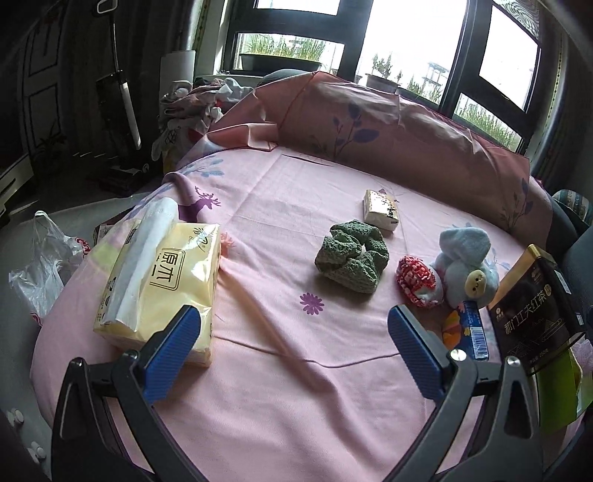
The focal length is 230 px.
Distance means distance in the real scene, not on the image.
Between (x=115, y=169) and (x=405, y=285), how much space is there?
53.59 inches

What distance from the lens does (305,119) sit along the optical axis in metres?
0.506

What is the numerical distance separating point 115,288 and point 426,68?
4.808ft

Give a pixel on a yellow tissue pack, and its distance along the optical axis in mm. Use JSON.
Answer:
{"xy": [159, 286], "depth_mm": 137}

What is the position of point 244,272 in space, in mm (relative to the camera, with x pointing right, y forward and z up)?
(-54, 229, -31)

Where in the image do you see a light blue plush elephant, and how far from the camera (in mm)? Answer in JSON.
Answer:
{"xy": [465, 265], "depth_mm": 203}

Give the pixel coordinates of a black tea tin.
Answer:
(537, 312)

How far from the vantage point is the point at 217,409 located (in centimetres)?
12.8

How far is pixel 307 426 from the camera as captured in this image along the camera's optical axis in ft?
0.428

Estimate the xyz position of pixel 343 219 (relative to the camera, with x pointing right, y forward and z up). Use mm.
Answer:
(69, 333, 35)

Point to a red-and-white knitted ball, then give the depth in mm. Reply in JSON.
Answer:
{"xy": [417, 275], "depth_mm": 235}

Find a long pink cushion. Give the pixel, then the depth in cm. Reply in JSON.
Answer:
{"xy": [389, 137], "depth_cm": 47.9}

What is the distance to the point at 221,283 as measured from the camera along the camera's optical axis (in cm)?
21.6

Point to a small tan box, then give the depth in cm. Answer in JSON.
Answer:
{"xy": [382, 213], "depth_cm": 32.5}

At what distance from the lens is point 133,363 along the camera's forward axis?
5.7cm

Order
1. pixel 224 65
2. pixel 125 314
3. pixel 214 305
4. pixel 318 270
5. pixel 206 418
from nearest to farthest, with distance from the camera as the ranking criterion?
1. pixel 125 314
2. pixel 206 418
3. pixel 214 305
4. pixel 318 270
5. pixel 224 65

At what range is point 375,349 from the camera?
19.3 cm

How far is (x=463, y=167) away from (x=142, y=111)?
1.369 metres

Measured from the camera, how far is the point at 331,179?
419 millimetres

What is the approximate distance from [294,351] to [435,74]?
4.676 feet

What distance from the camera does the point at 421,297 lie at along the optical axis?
8.66 inches

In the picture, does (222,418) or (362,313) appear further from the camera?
(362,313)

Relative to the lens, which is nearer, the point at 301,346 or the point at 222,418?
the point at 222,418
